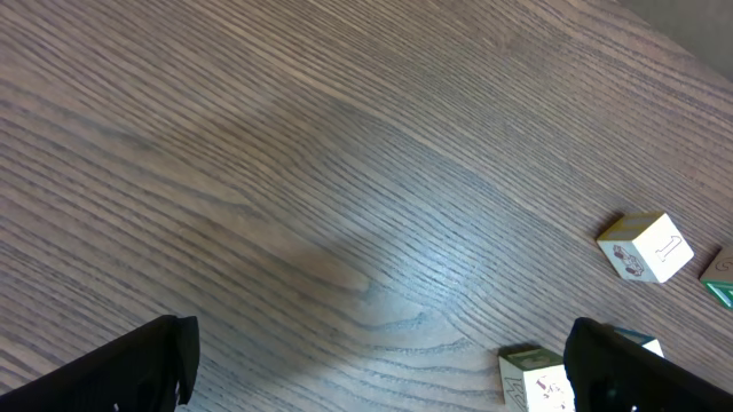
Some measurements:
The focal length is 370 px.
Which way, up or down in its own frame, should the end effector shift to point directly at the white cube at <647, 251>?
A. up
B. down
B
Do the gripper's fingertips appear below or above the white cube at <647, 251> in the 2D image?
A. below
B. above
A
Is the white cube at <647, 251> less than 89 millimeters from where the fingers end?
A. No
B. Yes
A
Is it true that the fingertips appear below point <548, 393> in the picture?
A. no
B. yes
A
